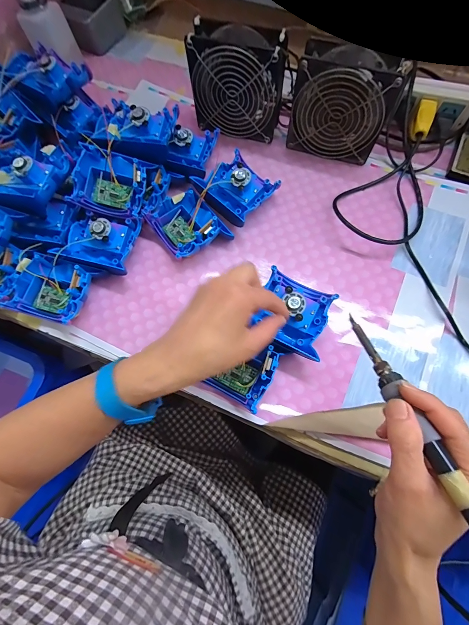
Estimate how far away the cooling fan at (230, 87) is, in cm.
39.1
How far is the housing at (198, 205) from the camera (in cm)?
37.9
